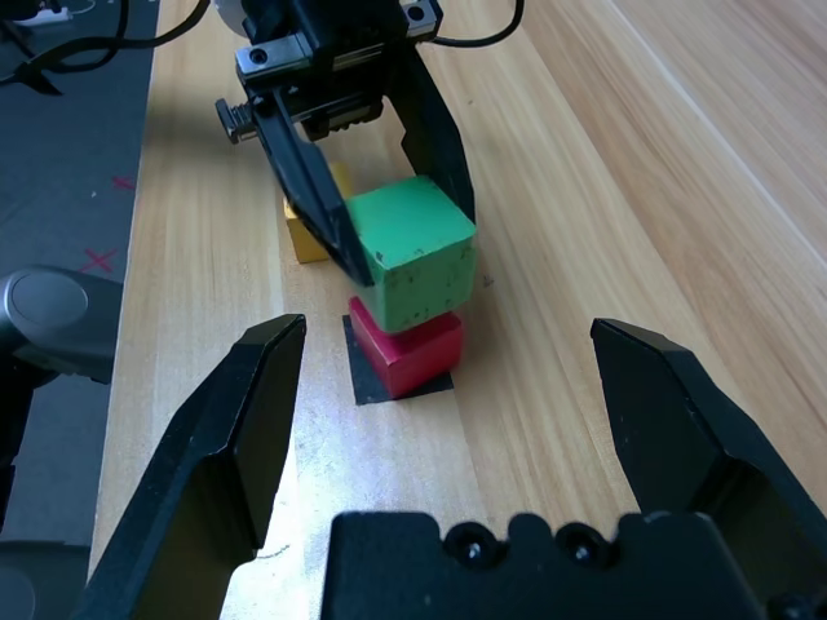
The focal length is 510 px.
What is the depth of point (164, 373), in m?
0.26
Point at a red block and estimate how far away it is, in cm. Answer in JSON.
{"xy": [406, 345], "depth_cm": 22.7}
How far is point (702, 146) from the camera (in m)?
0.34
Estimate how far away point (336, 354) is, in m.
0.27
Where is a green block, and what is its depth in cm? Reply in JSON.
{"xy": [411, 253], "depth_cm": 18.6}
